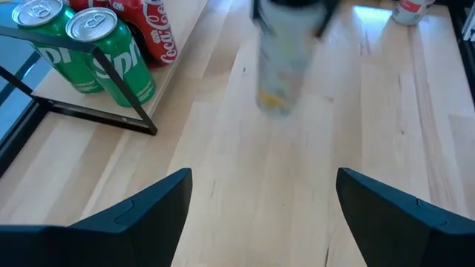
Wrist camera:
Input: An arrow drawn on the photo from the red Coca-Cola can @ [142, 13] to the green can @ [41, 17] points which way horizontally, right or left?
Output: left
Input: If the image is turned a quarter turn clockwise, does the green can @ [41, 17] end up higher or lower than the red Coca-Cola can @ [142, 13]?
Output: higher
